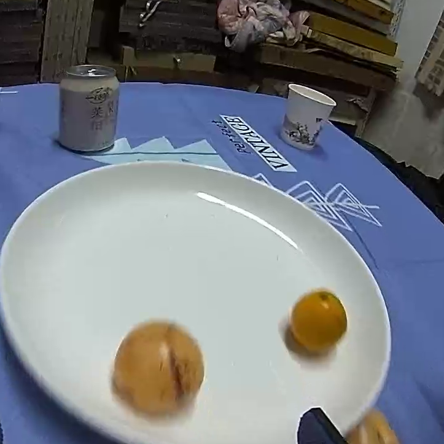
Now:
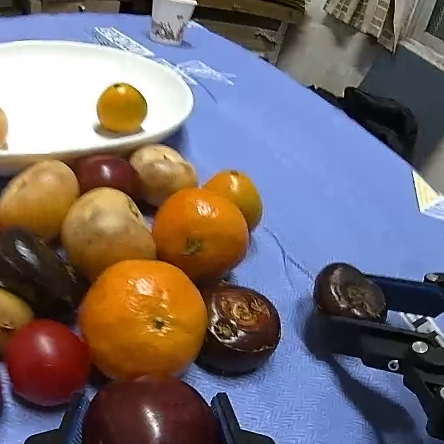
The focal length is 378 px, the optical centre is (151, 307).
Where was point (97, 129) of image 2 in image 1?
[286, 338]
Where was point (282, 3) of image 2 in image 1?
[376, 69]
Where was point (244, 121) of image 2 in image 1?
[404, 301]
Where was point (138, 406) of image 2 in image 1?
out of view
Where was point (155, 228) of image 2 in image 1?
out of view
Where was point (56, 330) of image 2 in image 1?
out of view
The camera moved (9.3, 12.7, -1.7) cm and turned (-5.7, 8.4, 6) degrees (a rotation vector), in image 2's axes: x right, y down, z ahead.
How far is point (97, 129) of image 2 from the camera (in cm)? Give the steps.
In image 1: (286, 338)
Lens distortion: too large to triangulate
Estimated depth ≈ 26.2 cm
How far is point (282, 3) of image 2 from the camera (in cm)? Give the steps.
In image 1: (376, 69)
Lens distortion: too large to triangulate
Estimated depth ≈ 119.9 cm
